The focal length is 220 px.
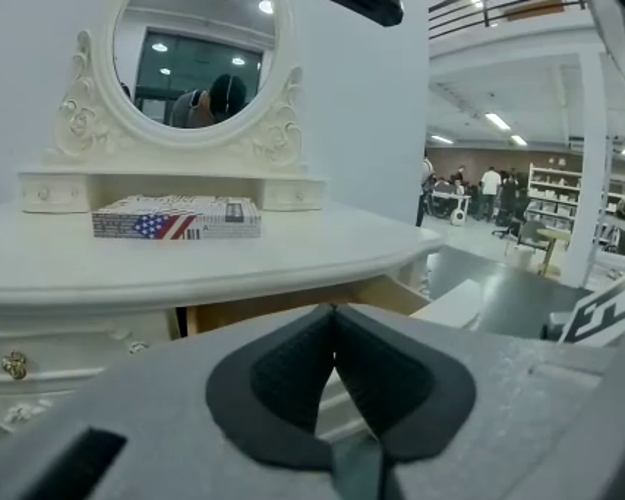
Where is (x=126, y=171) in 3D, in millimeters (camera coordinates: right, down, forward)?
(-375, -134, 356)

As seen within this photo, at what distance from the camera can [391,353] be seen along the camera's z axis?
0.076 metres

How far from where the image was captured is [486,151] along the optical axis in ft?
12.738

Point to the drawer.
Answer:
(278,304)

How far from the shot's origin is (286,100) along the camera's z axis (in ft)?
1.742

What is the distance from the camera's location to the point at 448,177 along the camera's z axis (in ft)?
14.316

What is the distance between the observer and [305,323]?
0.099m

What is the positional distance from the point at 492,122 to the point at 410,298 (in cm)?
519.0

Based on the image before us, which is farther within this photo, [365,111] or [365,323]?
[365,111]

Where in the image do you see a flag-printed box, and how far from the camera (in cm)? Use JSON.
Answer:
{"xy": [176, 218], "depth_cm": 29.3}

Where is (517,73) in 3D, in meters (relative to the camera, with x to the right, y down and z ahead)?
(2.722, -2.176, 1.584)

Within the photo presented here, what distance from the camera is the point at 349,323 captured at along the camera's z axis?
0.328 ft

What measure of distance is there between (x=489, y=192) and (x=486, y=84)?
2.565 metres

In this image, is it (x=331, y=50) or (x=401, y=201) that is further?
(x=401, y=201)

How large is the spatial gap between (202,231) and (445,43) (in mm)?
3675

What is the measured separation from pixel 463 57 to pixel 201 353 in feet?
11.899

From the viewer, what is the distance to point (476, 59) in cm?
166.2

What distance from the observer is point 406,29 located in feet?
2.097

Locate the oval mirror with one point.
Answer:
(198, 48)

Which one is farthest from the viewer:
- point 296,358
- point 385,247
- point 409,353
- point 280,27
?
point 280,27
